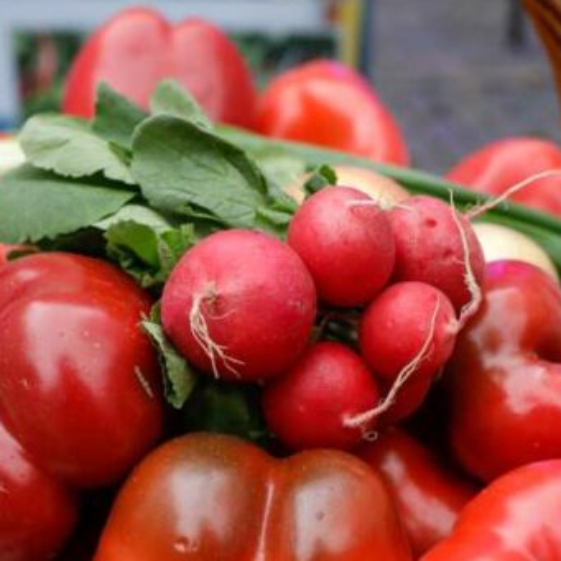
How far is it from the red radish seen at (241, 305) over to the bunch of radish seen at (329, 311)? It's about 43 mm.
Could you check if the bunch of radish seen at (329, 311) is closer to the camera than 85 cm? Yes
